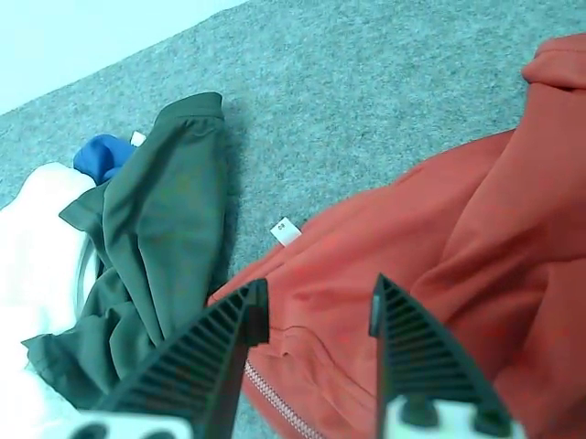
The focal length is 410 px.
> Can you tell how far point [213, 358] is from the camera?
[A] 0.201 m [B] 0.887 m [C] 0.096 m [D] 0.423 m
C
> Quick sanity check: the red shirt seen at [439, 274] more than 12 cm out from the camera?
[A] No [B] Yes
B
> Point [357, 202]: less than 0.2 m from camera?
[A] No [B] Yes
A
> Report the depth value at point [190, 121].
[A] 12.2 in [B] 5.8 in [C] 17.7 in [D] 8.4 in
A
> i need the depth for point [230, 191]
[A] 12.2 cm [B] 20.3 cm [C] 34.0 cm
C
